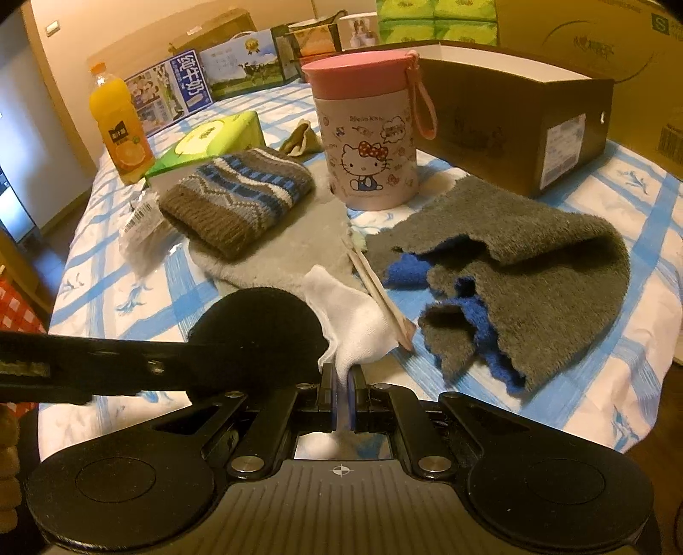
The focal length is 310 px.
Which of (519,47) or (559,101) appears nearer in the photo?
(559,101)

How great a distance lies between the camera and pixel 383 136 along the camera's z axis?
23.7cm

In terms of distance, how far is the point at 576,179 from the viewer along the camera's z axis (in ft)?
0.894

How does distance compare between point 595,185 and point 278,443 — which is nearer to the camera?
point 278,443

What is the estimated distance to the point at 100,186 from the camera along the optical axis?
59.0 centimetres

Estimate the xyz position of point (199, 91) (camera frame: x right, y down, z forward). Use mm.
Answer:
(-461, -669, 822)

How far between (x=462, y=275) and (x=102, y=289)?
366 millimetres

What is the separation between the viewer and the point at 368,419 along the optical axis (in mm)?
92

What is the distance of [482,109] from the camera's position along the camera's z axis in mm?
238

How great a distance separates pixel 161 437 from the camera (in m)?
0.060

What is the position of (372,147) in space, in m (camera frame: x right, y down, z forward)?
(0.027, -0.121, 0.243)

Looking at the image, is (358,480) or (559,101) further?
(559,101)

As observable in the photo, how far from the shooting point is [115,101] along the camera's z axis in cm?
41.2

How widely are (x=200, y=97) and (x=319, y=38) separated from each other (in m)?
0.438

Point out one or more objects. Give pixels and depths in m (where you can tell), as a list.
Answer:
- white cloth (354,320): 0.148 m
- light grey towel (290,252): 0.240 m
- thin wrapped stick (376,290)
- orange juice bottle (120,128): 0.445 m
- knit hat (239,197): 0.239 m
- blue-checked tablecloth (619,205)

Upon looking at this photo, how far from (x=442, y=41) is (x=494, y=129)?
0.380 m

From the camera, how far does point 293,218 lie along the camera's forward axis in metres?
0.266

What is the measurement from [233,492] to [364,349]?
99 millimetres
